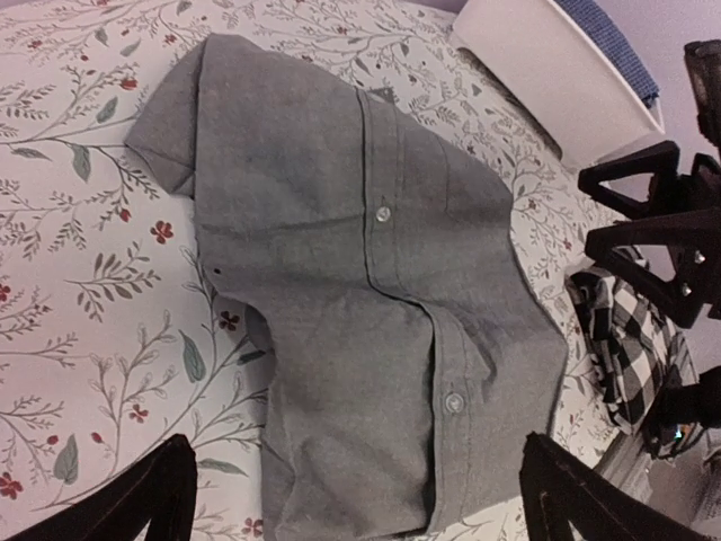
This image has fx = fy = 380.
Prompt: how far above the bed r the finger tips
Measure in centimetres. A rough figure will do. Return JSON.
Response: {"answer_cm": 16}

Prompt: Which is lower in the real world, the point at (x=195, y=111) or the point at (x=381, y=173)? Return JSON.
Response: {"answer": "point at (x=195, y=111)"}

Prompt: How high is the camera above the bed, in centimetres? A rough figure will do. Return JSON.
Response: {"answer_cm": 26}

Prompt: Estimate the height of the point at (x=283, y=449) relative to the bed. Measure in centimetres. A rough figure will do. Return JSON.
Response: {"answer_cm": 3}

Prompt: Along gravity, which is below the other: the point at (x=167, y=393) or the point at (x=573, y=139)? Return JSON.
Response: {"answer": "point at (x=167, y=393)"}

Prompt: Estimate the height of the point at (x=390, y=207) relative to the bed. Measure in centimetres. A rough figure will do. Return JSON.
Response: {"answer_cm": 4}

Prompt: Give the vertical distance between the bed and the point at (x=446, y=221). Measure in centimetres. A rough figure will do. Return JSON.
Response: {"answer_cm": 4}

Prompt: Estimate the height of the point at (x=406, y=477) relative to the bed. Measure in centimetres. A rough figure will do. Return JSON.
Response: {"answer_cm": 5}

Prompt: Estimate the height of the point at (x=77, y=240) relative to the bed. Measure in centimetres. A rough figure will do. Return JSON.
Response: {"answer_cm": 0}

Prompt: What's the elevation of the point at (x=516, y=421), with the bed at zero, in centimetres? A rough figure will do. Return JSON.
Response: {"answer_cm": 6}

